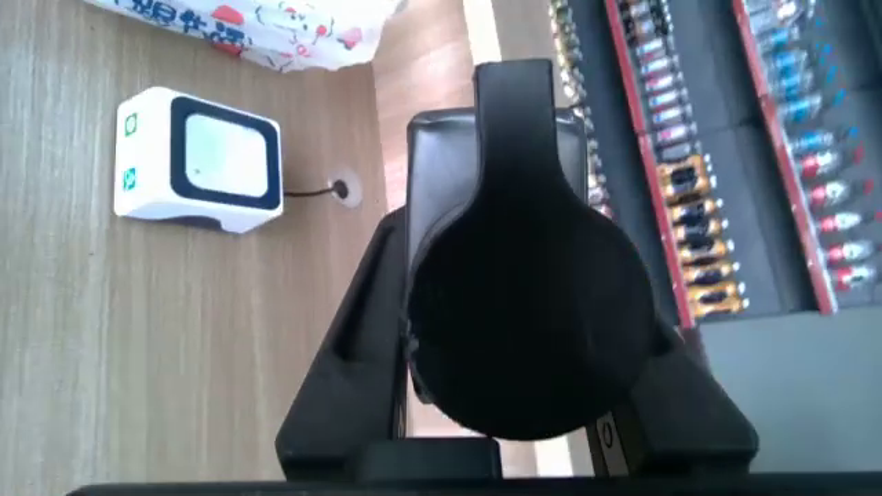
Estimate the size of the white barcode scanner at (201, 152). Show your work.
Real span ≈ 9.6 cm
Edge pixels: (192, 217), (209, 101)
Apparent span = √((209 − 192)² + (217 − 101)²) = 117 px
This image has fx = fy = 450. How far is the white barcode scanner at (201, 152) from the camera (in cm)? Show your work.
Depth = focal length × real span / apparent span = 450 × 9.6 / 117 = 36.9 cm
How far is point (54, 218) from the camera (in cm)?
31.3
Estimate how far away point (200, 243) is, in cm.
39.9
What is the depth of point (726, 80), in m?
1.47
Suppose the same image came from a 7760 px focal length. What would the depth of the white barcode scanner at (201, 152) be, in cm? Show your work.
Depth = focal length × real span / apparent span = 7760 × 9.6 / 117 = 636.7 cm
